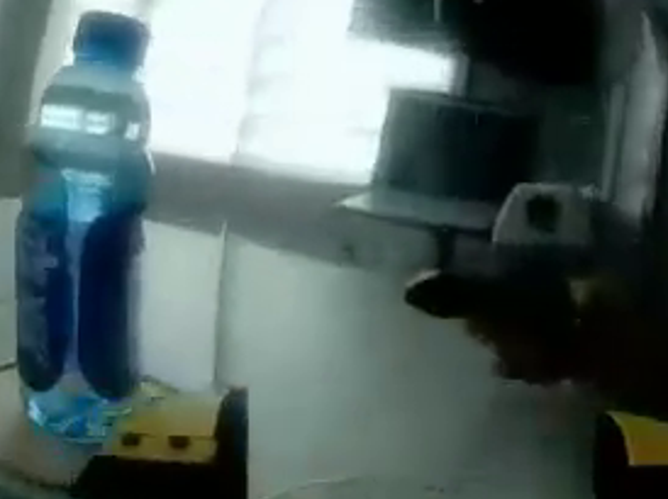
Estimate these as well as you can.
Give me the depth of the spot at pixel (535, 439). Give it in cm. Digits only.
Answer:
32.9
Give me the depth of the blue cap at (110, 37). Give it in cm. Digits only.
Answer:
21.7
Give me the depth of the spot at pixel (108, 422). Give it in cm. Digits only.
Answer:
23.9
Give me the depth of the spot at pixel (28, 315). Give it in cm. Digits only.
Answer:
21.9
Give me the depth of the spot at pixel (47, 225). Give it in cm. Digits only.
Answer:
20.9
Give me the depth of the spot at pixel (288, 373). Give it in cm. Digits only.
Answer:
42.5
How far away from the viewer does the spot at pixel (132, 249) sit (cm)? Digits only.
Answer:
23.8
